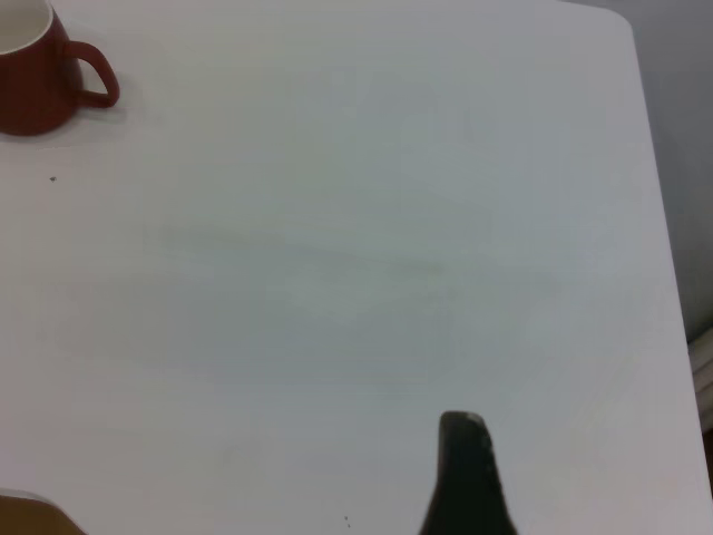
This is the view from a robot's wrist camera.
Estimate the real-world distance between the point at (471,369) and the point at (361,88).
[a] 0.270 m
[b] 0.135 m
a
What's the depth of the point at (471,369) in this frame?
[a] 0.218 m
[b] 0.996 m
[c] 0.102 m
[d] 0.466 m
d
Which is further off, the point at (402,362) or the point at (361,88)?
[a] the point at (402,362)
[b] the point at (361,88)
b
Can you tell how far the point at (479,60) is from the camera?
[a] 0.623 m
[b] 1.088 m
a
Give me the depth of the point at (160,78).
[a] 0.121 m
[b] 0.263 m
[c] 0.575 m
c
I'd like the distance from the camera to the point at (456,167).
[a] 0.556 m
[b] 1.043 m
a
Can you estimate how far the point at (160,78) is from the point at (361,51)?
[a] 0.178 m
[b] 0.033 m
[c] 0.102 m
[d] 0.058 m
a
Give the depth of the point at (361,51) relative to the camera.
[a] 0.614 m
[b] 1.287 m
a
